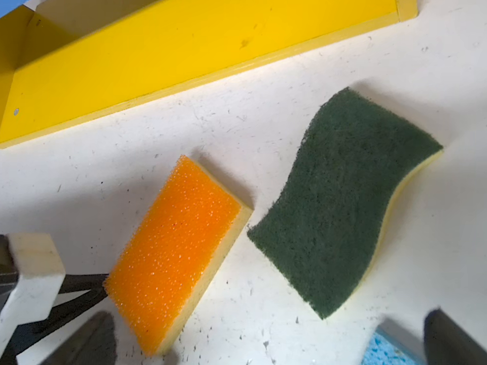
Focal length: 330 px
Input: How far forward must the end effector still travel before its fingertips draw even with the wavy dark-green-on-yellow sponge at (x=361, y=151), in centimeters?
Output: 10.8 centimeters
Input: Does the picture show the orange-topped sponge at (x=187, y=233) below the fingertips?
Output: no
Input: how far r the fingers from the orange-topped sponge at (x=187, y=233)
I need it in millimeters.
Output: 156 millimeters
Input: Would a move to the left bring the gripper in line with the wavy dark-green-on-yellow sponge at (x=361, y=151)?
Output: no
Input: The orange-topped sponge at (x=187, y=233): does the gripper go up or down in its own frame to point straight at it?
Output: down
